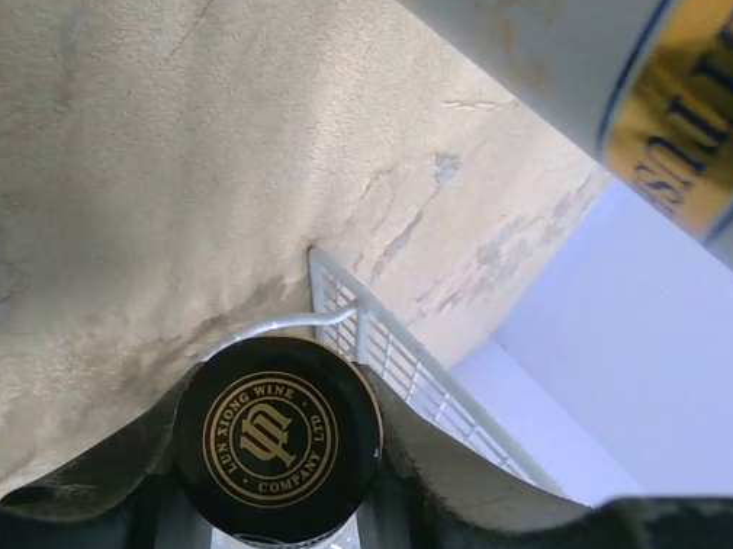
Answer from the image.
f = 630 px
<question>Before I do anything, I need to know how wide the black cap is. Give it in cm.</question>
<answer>Around 3.1 cm across.</answer>
